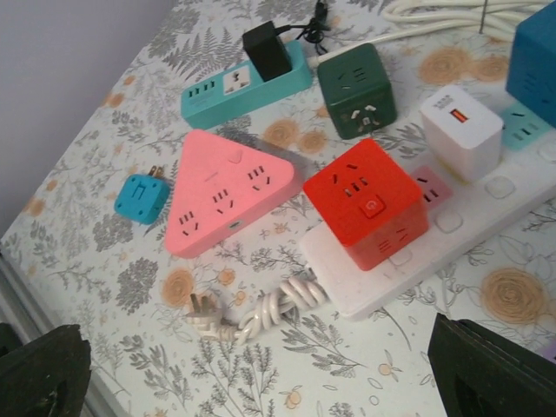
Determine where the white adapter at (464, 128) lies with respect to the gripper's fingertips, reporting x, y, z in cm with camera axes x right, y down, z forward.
(12.9, -8.8, 14.2)
